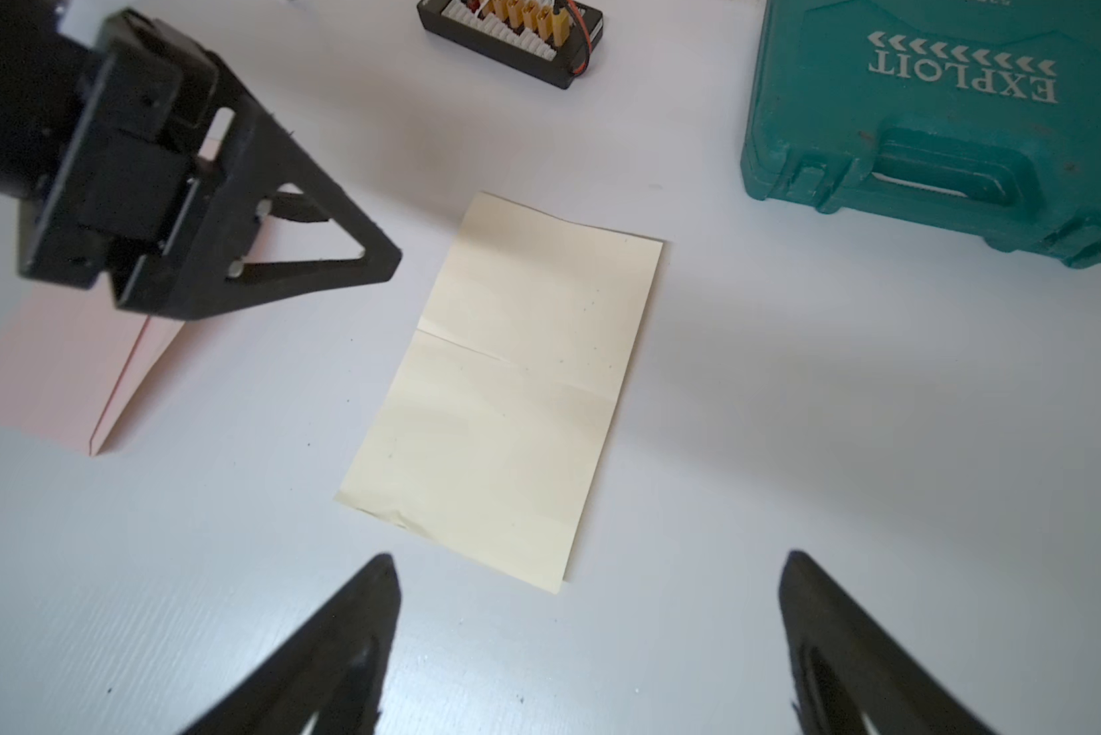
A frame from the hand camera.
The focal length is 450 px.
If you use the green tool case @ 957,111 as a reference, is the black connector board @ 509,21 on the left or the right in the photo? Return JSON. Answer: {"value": "left"}
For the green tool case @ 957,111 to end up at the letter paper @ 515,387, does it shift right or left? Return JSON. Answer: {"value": "left"}
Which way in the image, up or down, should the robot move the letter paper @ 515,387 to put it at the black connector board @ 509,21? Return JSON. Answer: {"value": "up"}
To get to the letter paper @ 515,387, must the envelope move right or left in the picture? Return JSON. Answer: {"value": "right"}
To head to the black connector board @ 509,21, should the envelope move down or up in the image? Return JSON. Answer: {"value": "up"}
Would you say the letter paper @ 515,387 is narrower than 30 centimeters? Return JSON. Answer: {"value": true}
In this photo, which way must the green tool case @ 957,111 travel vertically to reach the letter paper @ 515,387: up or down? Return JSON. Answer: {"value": "down"}
